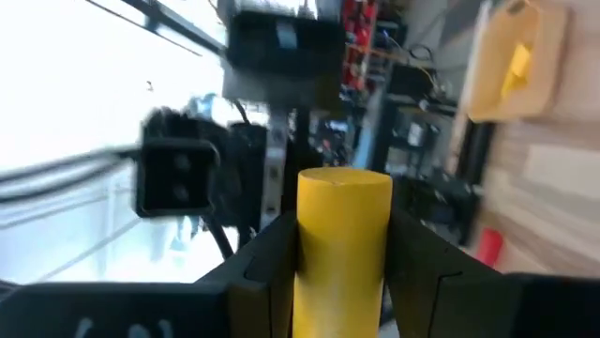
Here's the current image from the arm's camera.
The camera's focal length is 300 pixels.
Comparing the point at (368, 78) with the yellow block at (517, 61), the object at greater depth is the point at (368, 78).
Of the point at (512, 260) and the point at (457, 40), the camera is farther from the point at (457, 40).
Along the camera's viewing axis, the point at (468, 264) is 0.066 m out.
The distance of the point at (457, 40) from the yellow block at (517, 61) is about 3.237 m.
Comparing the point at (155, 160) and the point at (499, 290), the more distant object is the point at (155, 160).
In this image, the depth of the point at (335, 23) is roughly 0.154 m.
